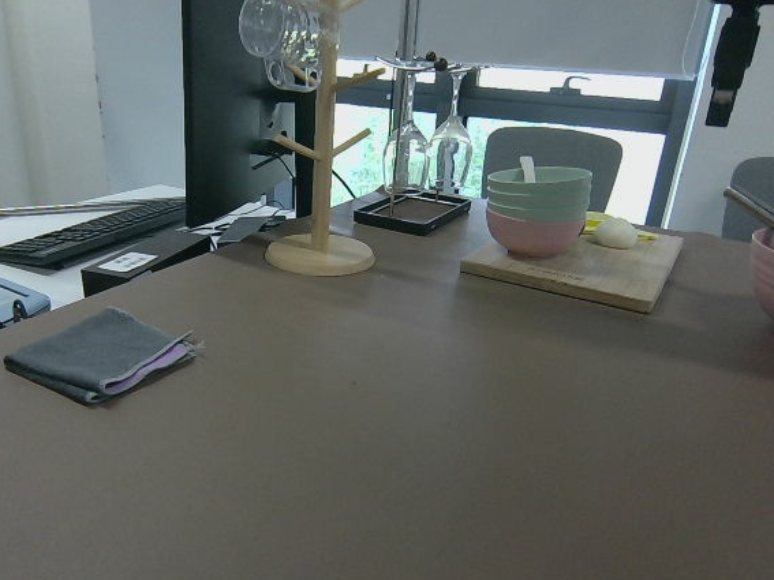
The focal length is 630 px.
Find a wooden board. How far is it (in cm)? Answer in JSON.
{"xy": [612, 276], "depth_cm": 80.7}
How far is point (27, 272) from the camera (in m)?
1.04
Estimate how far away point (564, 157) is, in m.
2.10
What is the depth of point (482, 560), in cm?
37.9
